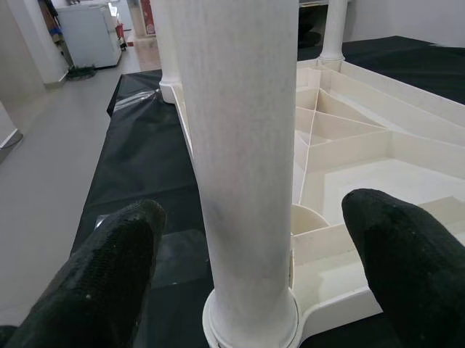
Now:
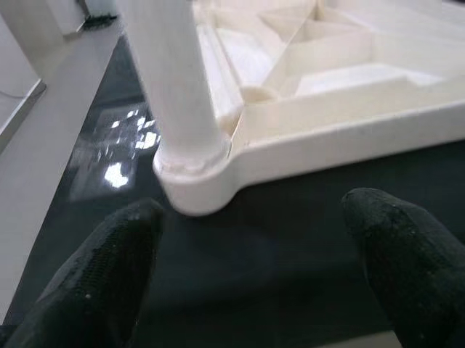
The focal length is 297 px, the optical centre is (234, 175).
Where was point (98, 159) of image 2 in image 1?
hidden
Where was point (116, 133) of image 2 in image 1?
hidden
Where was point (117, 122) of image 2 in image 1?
hidden
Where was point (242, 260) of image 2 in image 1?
out of view
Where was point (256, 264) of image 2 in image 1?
out of view
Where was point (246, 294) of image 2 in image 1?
out of view
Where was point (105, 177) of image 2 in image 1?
hidden
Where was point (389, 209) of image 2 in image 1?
on the gripper
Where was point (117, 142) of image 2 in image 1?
hidden
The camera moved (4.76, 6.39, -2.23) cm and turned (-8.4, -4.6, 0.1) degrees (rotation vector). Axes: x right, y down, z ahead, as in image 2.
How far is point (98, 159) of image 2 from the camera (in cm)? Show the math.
Match in image 1: hidden, so can't triangulate
Depth by eye ~ 27.8 cm
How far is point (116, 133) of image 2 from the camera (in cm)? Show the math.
Match in image 1: hidden, so can't triangulate
Depth by eye ~ 31.0 cm
